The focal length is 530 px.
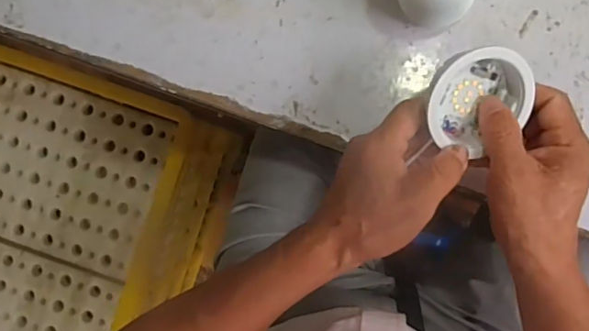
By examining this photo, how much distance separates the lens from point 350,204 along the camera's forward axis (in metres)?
0.33

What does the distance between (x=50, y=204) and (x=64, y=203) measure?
3.2cm

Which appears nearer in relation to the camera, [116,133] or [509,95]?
[509,95]

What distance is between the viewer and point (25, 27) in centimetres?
44.8

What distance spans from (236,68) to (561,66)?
0.26m

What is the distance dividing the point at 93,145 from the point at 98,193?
0.350ft

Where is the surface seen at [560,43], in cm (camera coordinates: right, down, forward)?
(20.6, -9.4, 40.2)

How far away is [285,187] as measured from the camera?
1.770ft

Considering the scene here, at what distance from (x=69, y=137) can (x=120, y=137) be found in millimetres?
117

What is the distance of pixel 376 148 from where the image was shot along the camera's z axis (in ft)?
1.06

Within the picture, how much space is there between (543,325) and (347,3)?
0.906ft

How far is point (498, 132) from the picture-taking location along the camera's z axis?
33.0 centimetres

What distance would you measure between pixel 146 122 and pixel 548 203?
3.160 ft

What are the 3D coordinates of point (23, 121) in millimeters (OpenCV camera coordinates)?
(-591, -96, 1171)

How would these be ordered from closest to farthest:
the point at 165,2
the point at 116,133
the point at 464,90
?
1. the point at 464,90
2. the point at 165,2
3. the point at 116,133

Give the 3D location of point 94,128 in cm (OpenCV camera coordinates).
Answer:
(-43.3, -8.0, 116.1)

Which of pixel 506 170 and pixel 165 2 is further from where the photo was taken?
pixel 165 2

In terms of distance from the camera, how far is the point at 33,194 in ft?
3.84

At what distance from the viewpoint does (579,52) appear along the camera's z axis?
15.76 inches

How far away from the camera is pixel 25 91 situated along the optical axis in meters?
1.17

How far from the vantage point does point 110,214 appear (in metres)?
1.17

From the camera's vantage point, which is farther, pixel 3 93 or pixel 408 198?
pixel 3 93

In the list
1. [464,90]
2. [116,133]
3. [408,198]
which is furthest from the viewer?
[116,133]
